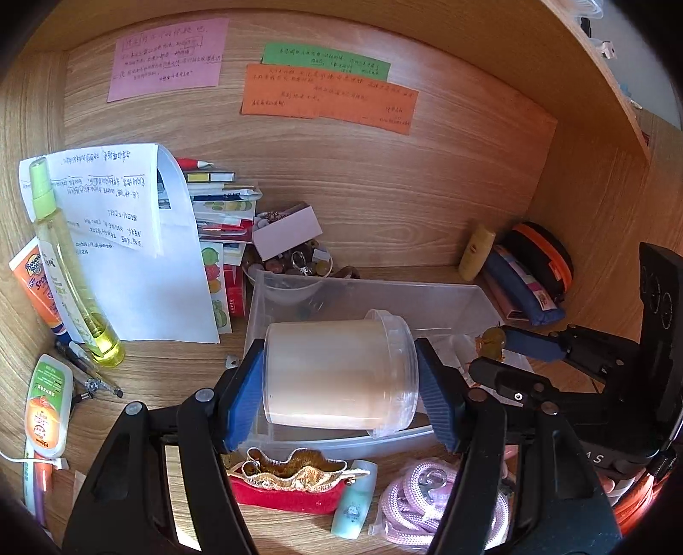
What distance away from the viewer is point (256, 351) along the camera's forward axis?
101 millimetres

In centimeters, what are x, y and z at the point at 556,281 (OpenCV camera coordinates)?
(35.2, 0.8, 32.3)

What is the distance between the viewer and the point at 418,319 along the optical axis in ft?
1.019

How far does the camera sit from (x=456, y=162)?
1.116 feet

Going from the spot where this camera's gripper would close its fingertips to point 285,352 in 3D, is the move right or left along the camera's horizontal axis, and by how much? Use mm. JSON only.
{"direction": "left", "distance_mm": 23}

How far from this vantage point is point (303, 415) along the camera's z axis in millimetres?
99

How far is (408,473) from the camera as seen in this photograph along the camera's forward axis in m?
0.156

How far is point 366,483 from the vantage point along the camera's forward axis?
0.158 meters

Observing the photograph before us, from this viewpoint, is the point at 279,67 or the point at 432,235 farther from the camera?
the point at 432,235

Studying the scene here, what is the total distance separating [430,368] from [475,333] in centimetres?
23.6

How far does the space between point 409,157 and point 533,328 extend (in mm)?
348

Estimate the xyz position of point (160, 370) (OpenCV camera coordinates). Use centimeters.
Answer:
(-18.5, 9.6, 20.9)

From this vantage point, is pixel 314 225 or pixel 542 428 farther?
pixel 314 225

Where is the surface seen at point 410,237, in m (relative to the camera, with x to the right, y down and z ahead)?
(0.109, -0.063, 0.404)

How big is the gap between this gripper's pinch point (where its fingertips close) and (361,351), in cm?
2.2

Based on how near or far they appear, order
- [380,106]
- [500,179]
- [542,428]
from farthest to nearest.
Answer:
[500,179]
[380,106]
[542,428]

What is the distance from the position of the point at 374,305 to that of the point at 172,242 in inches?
8.31

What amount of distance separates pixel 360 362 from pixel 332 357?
0.012 m

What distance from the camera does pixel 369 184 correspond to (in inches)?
13.12

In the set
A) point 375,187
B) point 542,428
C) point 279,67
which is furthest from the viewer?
point 375,187

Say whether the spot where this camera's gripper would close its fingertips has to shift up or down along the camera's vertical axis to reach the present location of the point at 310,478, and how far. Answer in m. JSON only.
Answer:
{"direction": "down", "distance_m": 0.072}

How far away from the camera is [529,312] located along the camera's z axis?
1.046 ft

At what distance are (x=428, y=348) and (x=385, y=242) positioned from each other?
0.305 m

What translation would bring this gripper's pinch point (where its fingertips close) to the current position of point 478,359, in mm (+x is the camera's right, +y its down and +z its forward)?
(85, 17, 10)

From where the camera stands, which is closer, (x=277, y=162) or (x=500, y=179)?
(x=277, y=162)

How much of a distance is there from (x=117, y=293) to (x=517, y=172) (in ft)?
1.983

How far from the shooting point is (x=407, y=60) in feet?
0.763
